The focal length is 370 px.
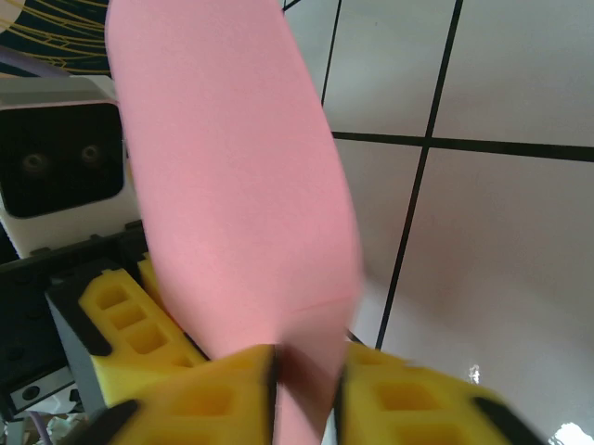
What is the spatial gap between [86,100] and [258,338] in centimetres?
10.4

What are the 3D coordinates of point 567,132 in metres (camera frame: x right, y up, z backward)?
(0.076, 0.027, -0.102)

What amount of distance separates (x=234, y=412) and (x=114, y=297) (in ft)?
0.293

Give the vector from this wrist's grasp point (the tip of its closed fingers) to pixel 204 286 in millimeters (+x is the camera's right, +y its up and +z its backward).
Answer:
(-29, 17, -15)

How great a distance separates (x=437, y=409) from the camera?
0.060 m

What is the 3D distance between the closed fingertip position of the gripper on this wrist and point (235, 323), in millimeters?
23

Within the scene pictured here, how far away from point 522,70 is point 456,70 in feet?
0.090

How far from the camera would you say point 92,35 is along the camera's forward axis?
62.5 cm

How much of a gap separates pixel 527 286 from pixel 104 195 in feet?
0.527

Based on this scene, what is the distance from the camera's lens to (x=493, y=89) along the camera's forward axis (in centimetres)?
12.4

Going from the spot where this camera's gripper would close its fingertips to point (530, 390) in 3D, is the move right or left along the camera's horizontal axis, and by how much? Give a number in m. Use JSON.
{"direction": "right", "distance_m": 0.067}

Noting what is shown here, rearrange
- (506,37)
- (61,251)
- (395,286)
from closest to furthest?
(506,37)
(61,251)
(395,286)

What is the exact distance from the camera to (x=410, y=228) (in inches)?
6.13

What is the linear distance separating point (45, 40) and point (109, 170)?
637 mm

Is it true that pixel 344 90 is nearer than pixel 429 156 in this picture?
No

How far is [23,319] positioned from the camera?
13.5cm

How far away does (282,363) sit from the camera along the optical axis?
9.3cm

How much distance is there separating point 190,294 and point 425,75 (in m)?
0.127

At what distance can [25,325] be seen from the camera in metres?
0.137

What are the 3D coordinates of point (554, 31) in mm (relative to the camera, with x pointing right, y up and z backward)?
(76, 57, -107)

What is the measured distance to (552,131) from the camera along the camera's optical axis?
0.346 ft

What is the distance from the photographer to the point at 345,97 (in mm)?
209

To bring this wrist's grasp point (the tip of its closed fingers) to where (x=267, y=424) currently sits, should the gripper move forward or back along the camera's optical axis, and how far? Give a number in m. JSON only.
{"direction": "back", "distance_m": 0.023}

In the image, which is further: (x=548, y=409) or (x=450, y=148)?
(x=450, y=148)

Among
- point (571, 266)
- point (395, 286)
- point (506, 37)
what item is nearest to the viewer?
point (571, 266)

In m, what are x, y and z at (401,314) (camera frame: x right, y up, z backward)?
(0.045, -0.038, -0.158)

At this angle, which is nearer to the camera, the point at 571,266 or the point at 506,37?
the point at 571,266
